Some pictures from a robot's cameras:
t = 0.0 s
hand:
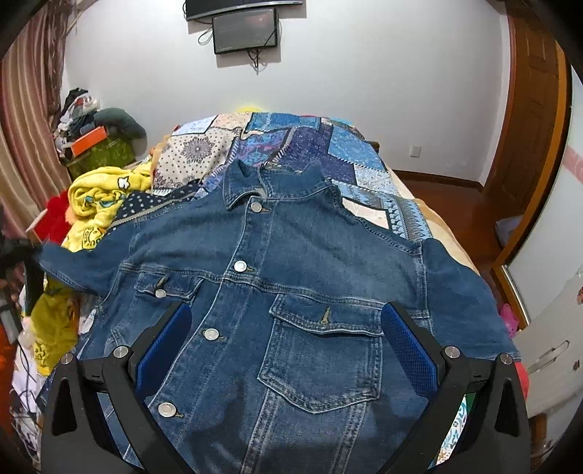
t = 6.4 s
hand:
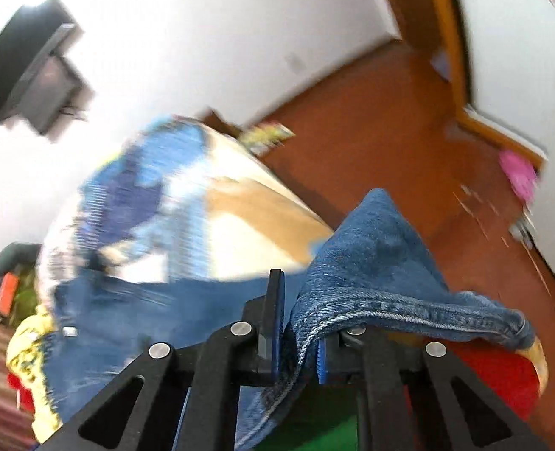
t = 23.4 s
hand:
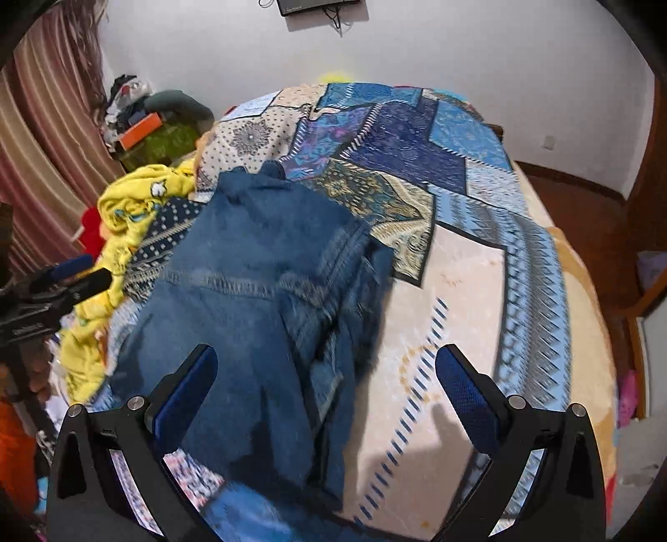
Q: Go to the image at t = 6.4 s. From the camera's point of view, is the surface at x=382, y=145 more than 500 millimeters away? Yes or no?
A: yes
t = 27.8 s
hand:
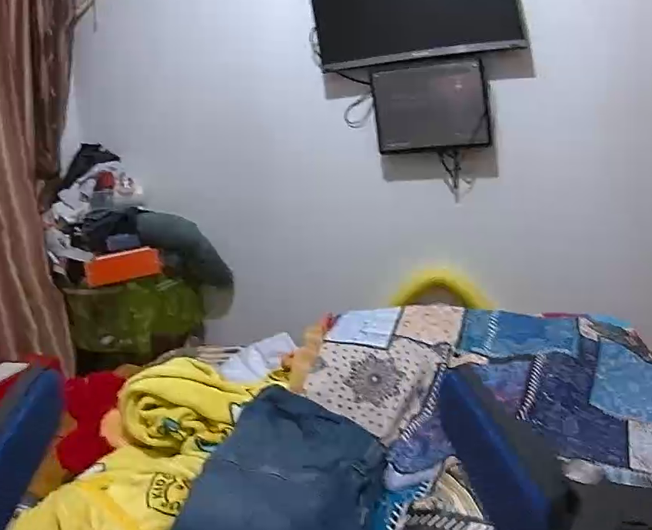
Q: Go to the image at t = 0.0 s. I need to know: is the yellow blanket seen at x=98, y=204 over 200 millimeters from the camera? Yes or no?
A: yes
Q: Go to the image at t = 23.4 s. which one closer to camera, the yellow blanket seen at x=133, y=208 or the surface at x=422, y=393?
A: the surface at x=422, y=393
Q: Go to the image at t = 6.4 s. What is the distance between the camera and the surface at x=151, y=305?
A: ~312 millimeters
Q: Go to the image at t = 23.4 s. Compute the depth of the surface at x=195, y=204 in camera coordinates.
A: ~472 millimeters
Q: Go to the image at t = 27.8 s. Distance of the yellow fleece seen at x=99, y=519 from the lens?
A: ~504 millimeters
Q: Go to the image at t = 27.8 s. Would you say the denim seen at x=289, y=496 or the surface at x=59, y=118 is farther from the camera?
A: the surface at x=59, y=118
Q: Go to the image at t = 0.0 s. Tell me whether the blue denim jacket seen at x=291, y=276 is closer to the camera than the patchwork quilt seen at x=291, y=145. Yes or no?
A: yes
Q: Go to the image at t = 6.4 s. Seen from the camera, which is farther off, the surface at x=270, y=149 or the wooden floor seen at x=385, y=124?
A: the surface at x=270, y=149
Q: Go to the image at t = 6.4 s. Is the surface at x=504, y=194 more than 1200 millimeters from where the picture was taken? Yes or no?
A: no
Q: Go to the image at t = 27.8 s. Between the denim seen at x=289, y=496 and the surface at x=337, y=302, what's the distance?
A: ~1376 millimeters
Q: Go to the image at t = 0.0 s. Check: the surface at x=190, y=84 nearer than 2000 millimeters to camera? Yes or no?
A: yes
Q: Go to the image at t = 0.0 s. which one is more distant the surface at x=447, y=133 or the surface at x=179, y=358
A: the surface at x=447, y=133
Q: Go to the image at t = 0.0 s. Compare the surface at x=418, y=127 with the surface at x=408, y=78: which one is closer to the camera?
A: the surface at x=408, y=78
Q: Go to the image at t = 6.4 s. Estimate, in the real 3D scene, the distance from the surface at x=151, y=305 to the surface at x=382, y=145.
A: ~1045 millimeters
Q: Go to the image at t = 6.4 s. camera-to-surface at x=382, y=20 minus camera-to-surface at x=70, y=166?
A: ~206 millimeters
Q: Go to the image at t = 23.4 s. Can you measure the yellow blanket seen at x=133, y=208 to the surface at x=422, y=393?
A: ~639 millimeters
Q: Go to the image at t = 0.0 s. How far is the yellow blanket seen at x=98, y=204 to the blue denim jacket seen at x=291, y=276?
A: ~530 millimeters
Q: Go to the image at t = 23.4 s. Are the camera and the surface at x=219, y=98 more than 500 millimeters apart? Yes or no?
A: yes
